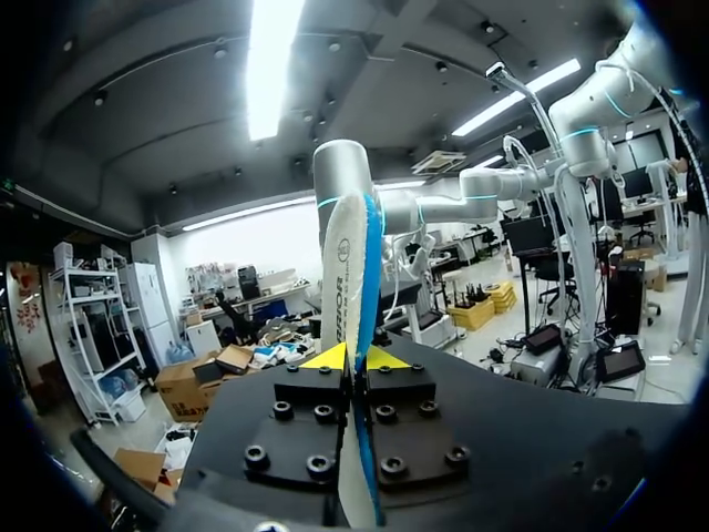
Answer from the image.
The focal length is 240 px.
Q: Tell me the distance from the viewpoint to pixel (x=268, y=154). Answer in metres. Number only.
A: 3.83
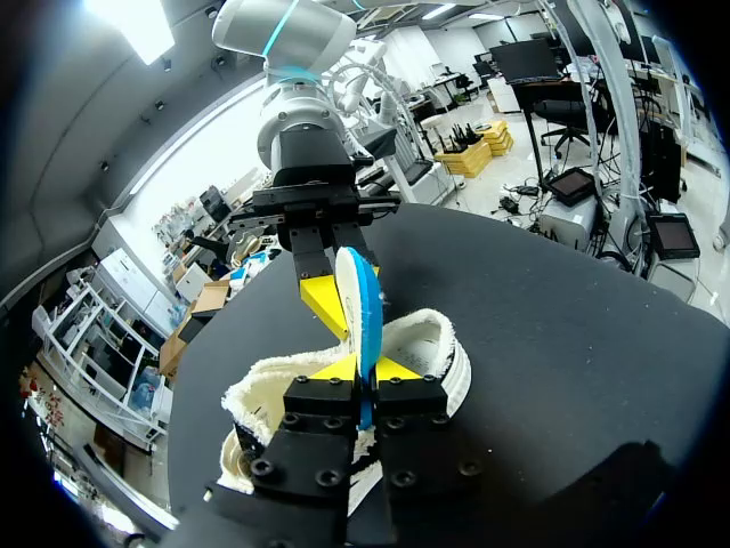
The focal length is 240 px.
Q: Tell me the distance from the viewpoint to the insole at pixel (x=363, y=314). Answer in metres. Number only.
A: 0.10
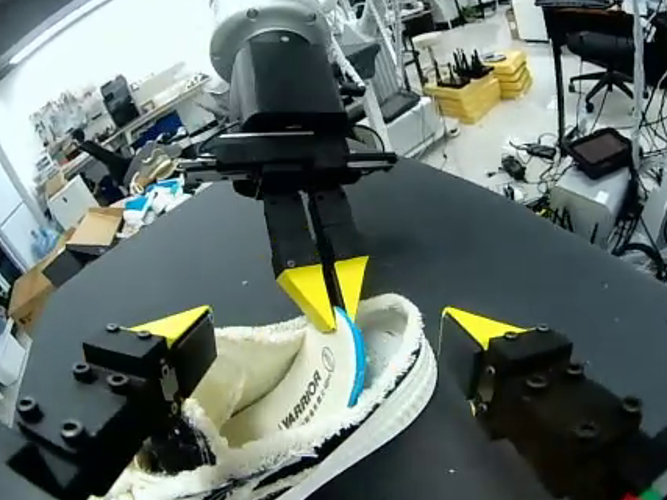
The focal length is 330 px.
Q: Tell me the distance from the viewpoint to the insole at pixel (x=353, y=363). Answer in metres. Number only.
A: 0.15
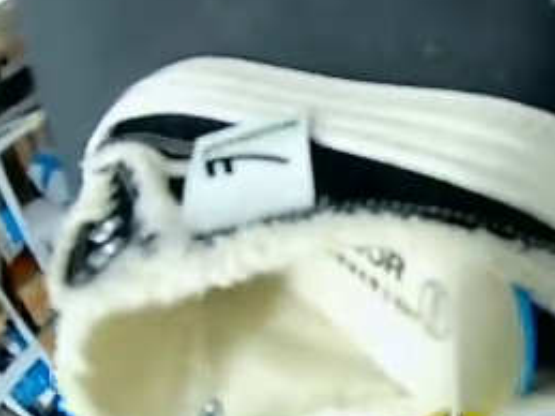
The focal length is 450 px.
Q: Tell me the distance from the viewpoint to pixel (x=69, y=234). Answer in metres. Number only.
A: 0.14
